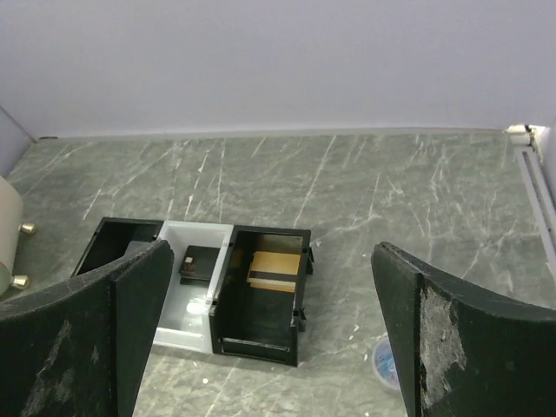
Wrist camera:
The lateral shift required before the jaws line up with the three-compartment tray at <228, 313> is 7.8 cm left.
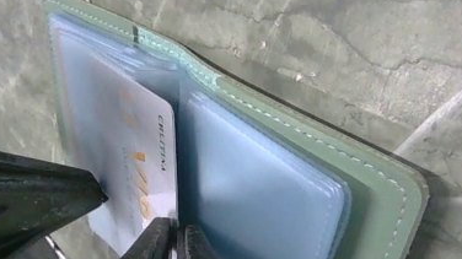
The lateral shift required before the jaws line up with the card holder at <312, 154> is 3.0 cm right.
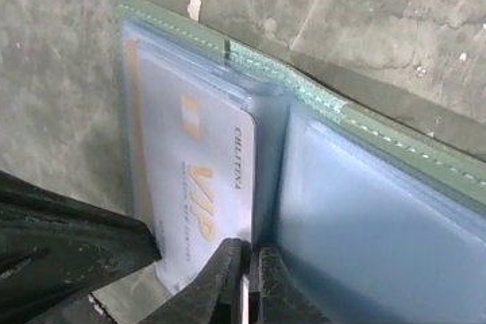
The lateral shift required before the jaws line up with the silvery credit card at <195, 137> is 1.9 cm left.
